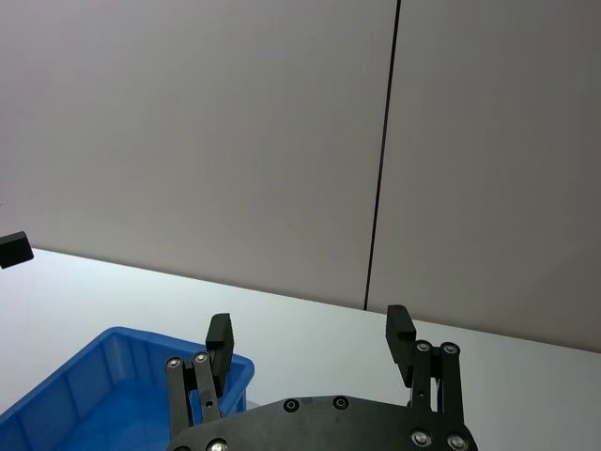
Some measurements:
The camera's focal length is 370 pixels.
Prompt: whats closer to the camera the surface at 367,438 or the surface at 265,201
[A] the surface at 265,201 [B] the surface at 367,438
Response: [B]

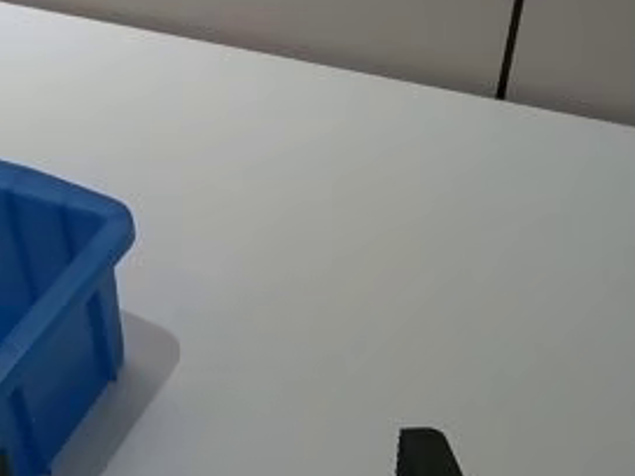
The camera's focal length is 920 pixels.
Prompt: whats closer to the camera the surface at 148,292 or the surface at 57,311
[A] the surface at 148,292 [B] the surface at 57,311
Response: [B]

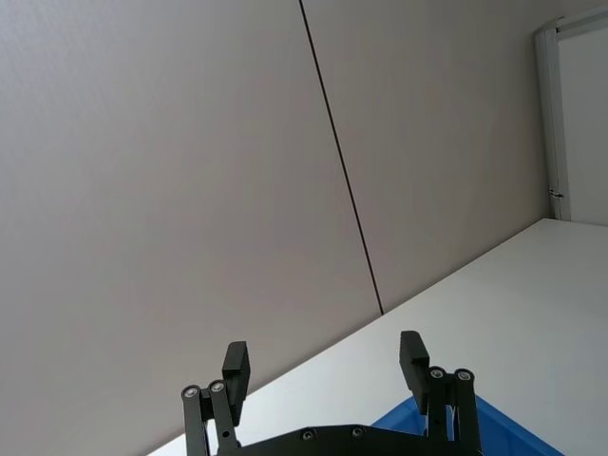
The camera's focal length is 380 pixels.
Prompt: whats closer to the camera the surface at 505,67 or the surface at 18,95
[A] the surface at 505,67 [B] the surface at 18,95
Response: [B]

